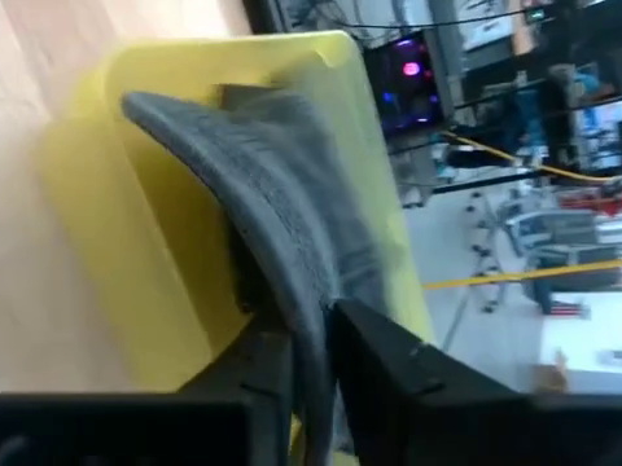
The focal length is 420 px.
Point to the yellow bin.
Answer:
[136, 246]

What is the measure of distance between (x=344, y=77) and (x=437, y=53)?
206.1 cm

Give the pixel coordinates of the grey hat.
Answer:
(284, 221)

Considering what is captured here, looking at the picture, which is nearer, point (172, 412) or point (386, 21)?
point (172, 412)

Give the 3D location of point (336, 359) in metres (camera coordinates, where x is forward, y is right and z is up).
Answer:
(0.097, 0.006, -0.029)

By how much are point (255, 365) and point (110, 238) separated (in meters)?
0.125

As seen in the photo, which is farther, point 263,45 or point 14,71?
point 263,45

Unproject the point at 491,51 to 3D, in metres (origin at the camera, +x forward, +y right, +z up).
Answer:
(2.528, 1.041, 1.056)

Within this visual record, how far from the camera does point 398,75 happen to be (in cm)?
211.5

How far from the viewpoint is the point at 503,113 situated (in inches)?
100.57

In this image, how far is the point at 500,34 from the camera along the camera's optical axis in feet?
8.185

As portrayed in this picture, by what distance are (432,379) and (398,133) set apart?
7.257 feet

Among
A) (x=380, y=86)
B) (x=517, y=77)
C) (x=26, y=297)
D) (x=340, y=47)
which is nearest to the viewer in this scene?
(x=26, y=297)

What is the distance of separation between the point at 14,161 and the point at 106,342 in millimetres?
85

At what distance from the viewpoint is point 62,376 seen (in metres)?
0.162

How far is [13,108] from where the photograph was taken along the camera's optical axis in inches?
6.11

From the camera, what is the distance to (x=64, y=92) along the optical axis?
0.570 ft

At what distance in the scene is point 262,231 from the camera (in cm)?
8.7

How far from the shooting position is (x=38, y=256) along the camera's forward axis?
6.23 inches
